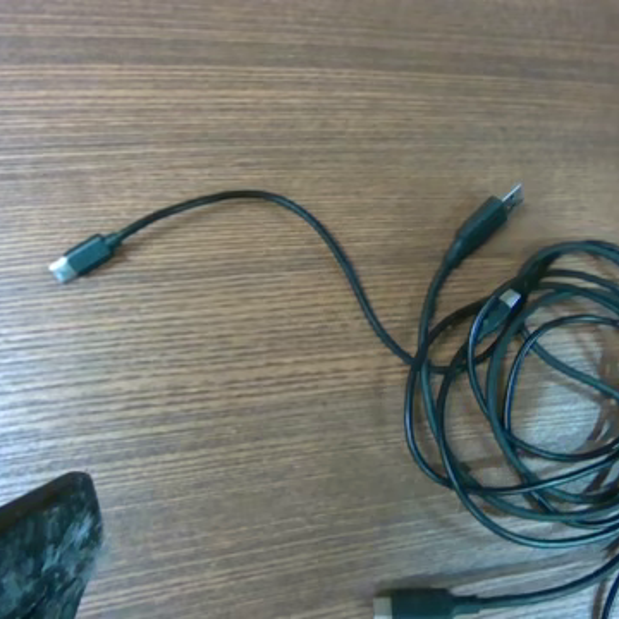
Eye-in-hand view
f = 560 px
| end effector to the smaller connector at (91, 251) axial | 13 centimeters. |
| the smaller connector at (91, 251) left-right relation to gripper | Left. |
